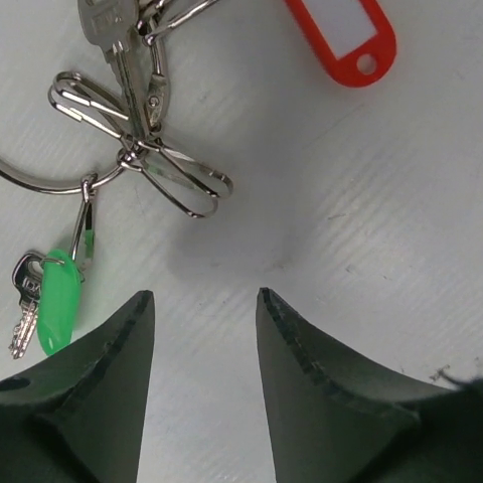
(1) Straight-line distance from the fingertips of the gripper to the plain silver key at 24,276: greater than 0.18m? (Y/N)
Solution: N
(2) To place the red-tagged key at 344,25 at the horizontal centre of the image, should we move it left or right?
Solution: left
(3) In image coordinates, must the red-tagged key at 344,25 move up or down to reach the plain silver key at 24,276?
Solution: down
